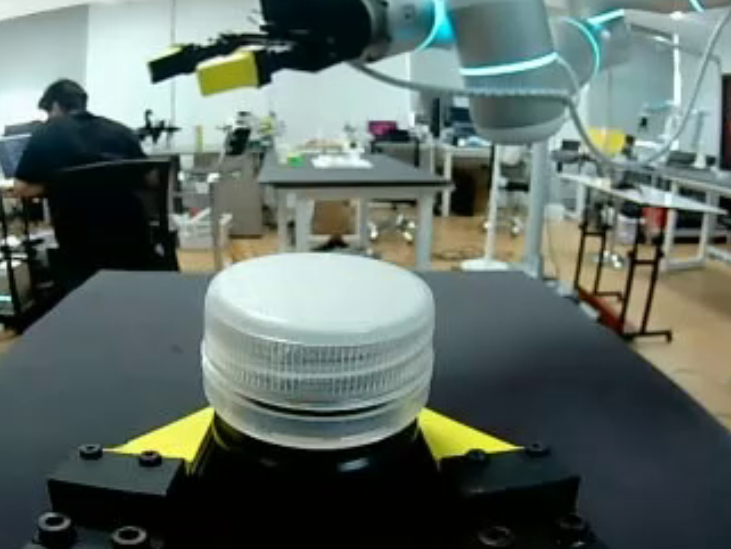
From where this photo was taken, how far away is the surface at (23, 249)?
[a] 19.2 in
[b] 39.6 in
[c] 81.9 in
[c]

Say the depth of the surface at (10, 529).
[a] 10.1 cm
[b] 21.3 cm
[b]

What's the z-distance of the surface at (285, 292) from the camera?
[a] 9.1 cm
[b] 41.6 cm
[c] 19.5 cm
[a]

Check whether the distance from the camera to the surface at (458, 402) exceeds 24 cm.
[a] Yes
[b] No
[a]

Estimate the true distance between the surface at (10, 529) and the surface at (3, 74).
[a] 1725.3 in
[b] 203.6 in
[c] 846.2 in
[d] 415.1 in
[b]

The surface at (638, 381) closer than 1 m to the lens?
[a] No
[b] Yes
[b]

